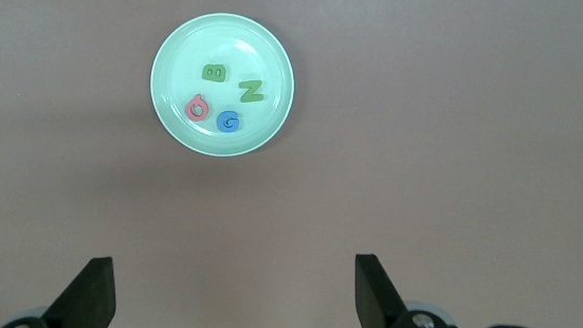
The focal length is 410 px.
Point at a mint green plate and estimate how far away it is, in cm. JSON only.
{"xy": [222, 80], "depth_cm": 58.7}
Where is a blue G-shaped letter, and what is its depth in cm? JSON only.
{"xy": [228, 120], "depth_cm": 59.1}
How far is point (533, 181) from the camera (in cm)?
60.0
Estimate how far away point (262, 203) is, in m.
0.62
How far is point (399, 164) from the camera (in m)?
0.60
